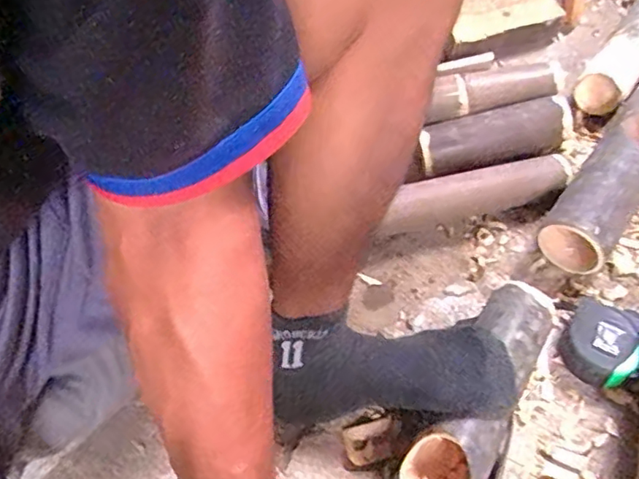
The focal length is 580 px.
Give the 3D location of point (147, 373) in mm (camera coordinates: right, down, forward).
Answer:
(-93, 73, 321)

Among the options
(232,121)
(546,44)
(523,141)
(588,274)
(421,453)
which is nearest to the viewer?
(232,121)

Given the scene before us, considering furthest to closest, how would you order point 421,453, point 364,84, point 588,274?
point 588,274
point 421,453
point 364,84

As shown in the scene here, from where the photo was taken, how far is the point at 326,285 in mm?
490

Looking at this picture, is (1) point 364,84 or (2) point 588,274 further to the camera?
(2) point 588,274

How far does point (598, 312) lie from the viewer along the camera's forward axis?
571 mm

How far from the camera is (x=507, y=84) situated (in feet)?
2.372

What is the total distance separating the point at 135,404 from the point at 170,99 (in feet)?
1.352

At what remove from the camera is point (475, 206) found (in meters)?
0.691

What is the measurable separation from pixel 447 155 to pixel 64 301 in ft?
1.574

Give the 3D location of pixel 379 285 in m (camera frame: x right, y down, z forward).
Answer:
(0.069, 0.052, 0.665)

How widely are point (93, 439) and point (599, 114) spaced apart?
69.4 cm

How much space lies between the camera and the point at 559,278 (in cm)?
63.3

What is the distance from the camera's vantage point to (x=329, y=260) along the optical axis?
471mm

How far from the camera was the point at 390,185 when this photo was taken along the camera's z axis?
1.332 feet

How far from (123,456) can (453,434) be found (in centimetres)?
30.6

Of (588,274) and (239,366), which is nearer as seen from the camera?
(239,366)

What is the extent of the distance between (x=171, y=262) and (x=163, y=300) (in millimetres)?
21

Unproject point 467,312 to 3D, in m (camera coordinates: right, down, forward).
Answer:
(0.156, 0.078, 0.610)

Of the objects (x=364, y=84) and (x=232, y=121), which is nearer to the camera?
(x=232, y=121)

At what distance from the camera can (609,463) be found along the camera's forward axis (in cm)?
51.7

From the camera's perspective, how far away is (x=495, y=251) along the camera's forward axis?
664 mm

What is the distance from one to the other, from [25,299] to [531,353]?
1.340 feet
